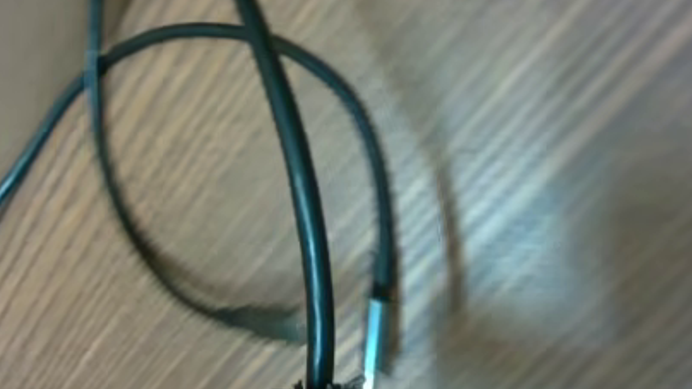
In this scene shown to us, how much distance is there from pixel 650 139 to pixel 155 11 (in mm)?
182

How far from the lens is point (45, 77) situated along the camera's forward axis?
0.737ft

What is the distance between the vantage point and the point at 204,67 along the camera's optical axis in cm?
21.1

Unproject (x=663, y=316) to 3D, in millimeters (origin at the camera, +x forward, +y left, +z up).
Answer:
(149, -84, -32)

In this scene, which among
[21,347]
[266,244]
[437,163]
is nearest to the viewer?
[437,163]

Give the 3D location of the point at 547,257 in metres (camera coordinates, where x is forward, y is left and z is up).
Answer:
(0.161, -0.057, -0.018)

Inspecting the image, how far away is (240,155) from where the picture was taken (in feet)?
0.663

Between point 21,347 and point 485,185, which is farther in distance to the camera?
point 21,347

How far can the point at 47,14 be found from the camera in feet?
0.676

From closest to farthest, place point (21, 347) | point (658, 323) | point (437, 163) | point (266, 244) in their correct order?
point (658, 323) < point (437, 163) < point (266, 244) < point (21, 347)

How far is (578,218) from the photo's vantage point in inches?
6.23

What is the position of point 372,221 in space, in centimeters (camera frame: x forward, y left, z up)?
(18.1, -0.8, -0.9)

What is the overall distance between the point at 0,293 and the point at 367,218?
18.3 cm

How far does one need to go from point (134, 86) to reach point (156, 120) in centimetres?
1.9

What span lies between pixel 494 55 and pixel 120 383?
18.5 centimetres

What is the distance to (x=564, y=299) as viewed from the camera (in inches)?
6.22

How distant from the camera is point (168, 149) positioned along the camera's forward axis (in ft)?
0.705

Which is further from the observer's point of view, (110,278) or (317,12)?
(110,278)

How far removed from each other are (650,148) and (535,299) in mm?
51

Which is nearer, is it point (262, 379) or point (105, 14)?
point (262, 379)

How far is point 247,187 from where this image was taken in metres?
0.200

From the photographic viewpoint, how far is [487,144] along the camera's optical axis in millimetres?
169

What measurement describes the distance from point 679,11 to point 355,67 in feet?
0.303
